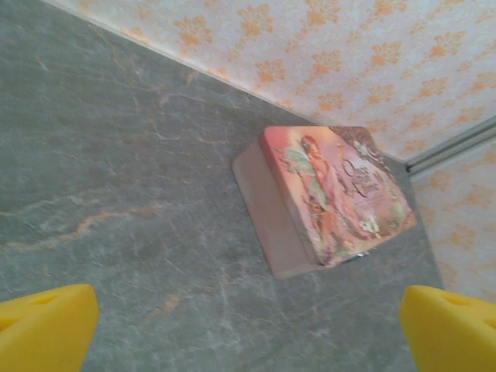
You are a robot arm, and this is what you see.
Depth-wise, along the approach, the pink box at (x=325, y=198) lies in front of the fingers by 10.3 in.
Lining my fingers up with the pink box at (x=325, y=198) takes a sideways move of 3.7 in right.
